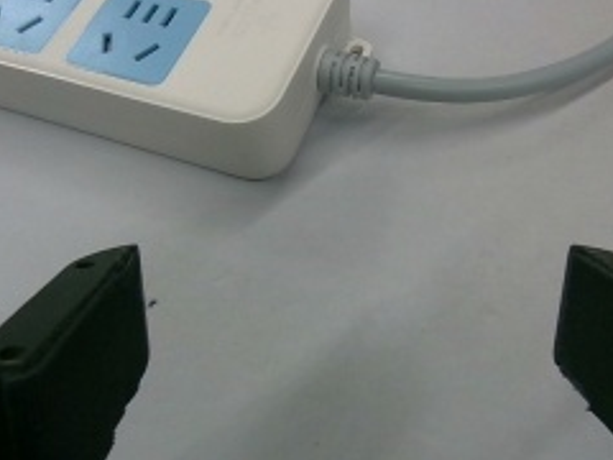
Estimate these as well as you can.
So how far away from us is the white power strip at x=98, y=39 in this picture? No need to be exact.
163 millimetres.

How far is the white power strip at x=98, y=39 located from point x=381, y=279? No need to be exact.
108 millimetres.

Tell me if point x=228, y=88 is farther away than point x=586, y=77. (yes/no)
No.

How far would I have to move to get from point x=228, y=343 to point x=228, y=88 in a straight line? No need to be exact.
69 millimetres.

Quick one: depth of point x=381, y=279? No need to be exact.
155 millimetres.

Along the viewing direction, how far away is point x=366, y=402? No need to be exact.
140 millimetres.

Is the camera more than 120 millimetres away from point x=218, y=264? (yes/no)
Yes.

For this image, is point x=397, y=251 less than 87 millimetres away from the camera? (yes/no)
No.

